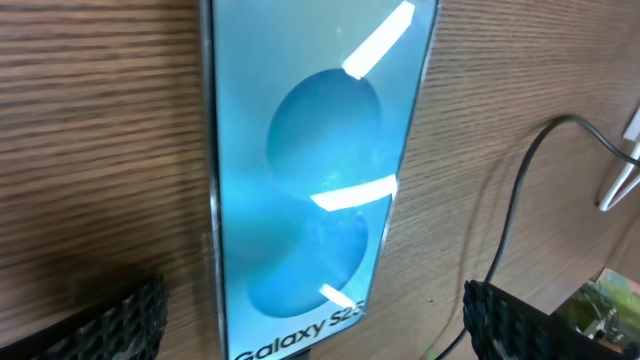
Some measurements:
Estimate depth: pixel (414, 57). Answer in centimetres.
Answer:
About 10.1 cm.
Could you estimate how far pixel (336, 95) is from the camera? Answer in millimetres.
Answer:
The depth is 92 mm.
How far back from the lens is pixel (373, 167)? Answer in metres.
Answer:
Maybe 0.114 m.
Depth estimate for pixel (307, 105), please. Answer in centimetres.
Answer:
Estimated at 8.8 cm.
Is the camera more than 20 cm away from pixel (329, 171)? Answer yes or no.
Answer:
no
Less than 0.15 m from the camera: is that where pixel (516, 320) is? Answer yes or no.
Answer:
yes
